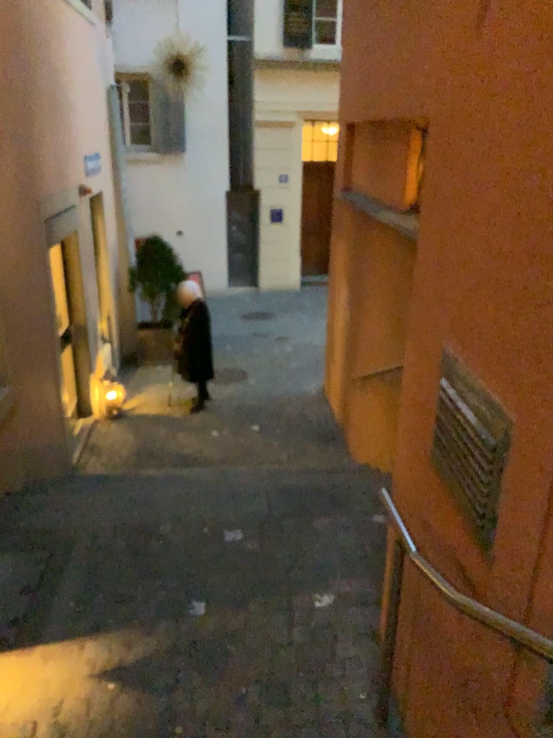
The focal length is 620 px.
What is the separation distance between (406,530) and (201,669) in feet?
3.41

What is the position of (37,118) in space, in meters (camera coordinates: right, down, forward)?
(-1.83, -1.87, 4.77)

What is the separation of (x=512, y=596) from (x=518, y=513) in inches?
7.8

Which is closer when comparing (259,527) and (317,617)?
(317,617)

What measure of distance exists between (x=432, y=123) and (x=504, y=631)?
4.57ft

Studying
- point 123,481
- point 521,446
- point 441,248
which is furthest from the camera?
point 123,481

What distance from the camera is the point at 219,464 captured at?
4.32 meters

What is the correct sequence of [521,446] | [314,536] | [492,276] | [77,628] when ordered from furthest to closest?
[314,536] > [77,628] > [492,276] > [521,446]

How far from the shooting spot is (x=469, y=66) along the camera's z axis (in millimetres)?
1608

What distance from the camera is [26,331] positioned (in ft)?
14.8

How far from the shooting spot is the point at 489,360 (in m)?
1.45

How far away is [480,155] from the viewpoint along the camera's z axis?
5.00 ft

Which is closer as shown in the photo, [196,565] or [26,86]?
[196,565]

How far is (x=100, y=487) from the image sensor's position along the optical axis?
3.99 meters

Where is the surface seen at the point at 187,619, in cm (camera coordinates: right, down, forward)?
(-40, 116, 279)

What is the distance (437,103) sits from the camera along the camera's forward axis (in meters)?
1.81

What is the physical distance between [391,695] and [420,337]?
1.30 m

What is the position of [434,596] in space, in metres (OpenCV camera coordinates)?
(0.49, 0.72, 1.89)

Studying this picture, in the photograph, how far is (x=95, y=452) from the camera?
4.54m

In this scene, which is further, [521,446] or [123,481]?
[123,481]

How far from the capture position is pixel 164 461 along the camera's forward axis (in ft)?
14.4

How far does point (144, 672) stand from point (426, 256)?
195cm

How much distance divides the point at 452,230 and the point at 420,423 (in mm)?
680
